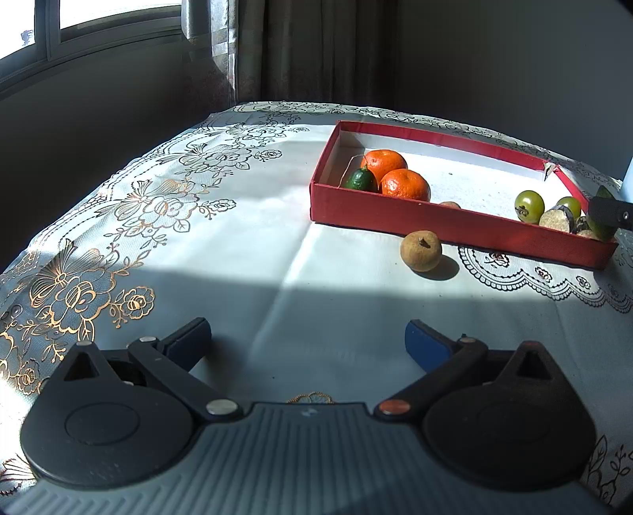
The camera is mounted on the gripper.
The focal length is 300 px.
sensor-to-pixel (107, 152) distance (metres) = 0.58
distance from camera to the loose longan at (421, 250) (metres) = 0.18
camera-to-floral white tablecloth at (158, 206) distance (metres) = 0.25
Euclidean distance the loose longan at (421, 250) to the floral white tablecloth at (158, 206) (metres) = 0.23
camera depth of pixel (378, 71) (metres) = 1.05
